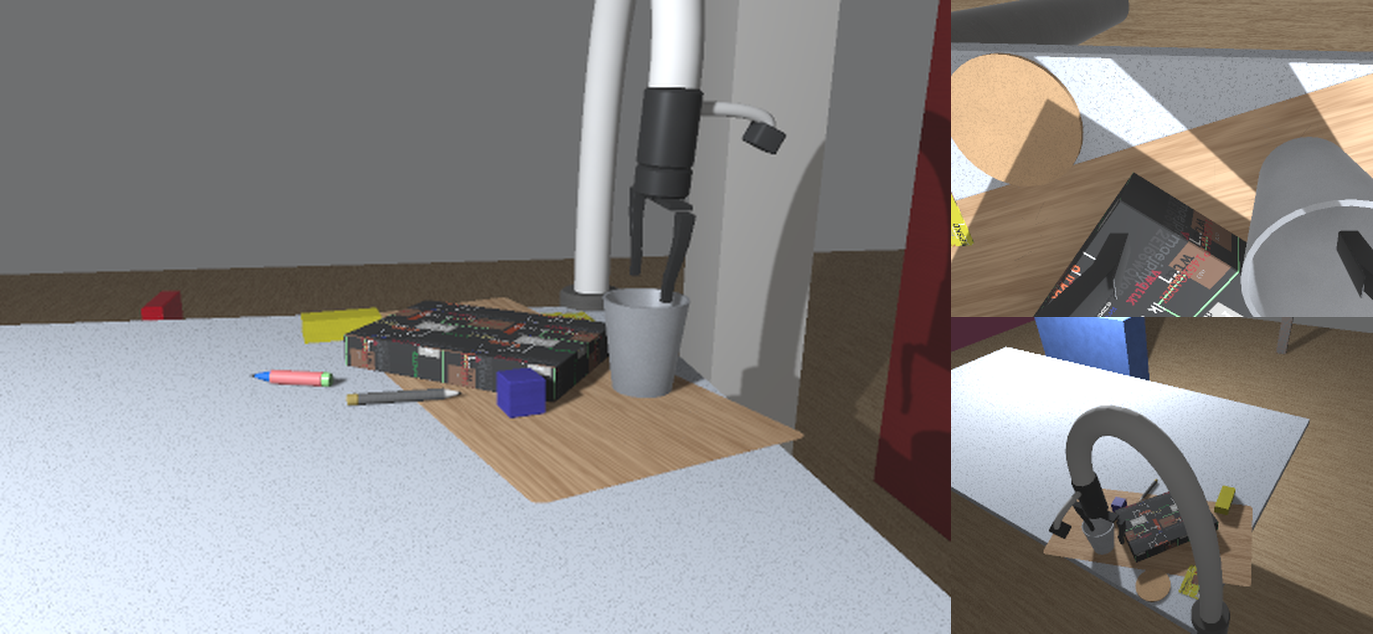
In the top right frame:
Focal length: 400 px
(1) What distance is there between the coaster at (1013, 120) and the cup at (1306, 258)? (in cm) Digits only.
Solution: 20.2
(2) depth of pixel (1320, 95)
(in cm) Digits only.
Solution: 23.1
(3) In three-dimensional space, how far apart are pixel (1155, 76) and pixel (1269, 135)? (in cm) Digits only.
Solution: 7.9
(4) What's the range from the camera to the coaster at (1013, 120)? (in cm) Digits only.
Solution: 26.8
